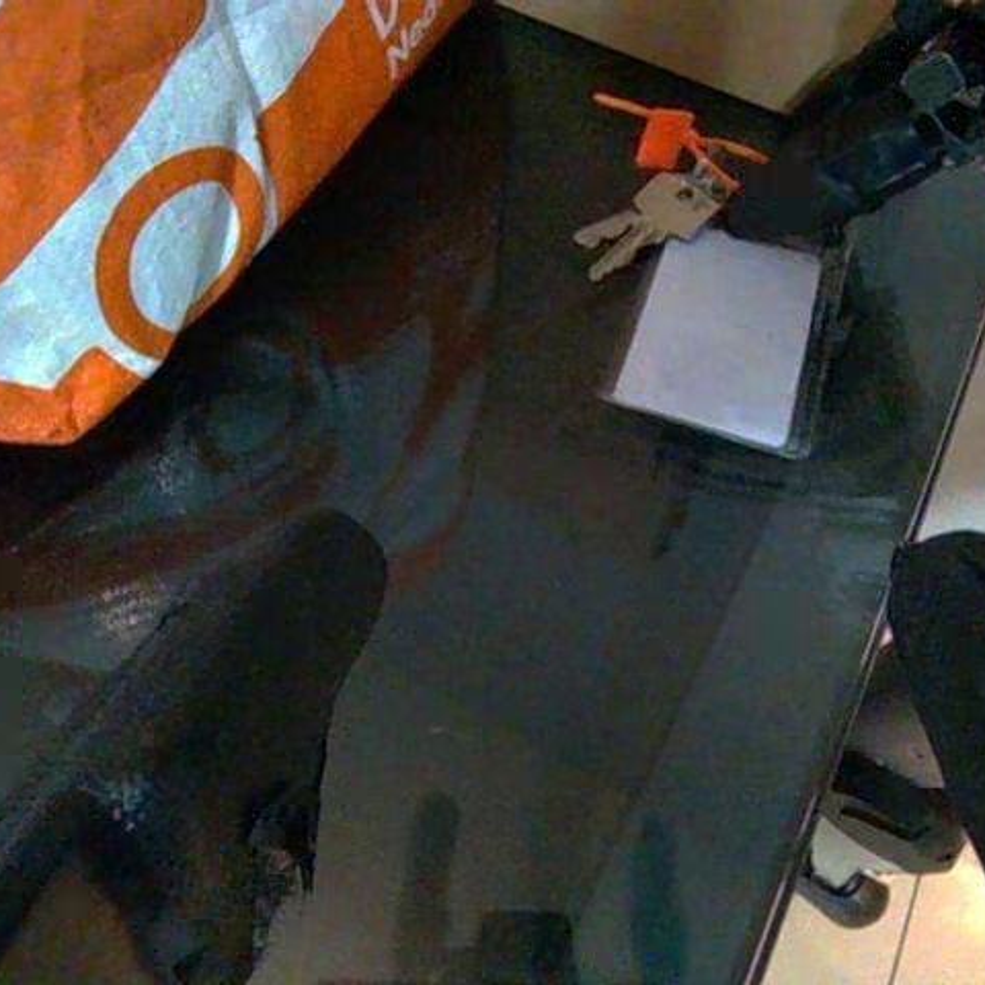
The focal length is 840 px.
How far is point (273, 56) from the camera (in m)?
0.21
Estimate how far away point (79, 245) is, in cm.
18.4
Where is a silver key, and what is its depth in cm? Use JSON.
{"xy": [678, 204], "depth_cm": 27.5}
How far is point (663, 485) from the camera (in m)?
0.25
